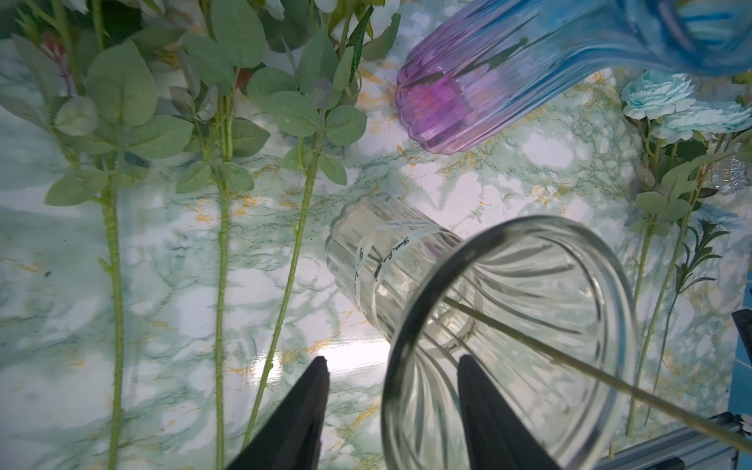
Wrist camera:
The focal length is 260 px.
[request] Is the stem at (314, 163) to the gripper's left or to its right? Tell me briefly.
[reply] I'm going with left.
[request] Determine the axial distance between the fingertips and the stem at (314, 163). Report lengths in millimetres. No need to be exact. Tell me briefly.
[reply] Around 163 mm to go.
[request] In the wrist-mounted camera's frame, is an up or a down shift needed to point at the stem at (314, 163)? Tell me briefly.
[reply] In the picture, up.
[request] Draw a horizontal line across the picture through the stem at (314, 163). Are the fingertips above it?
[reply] No.
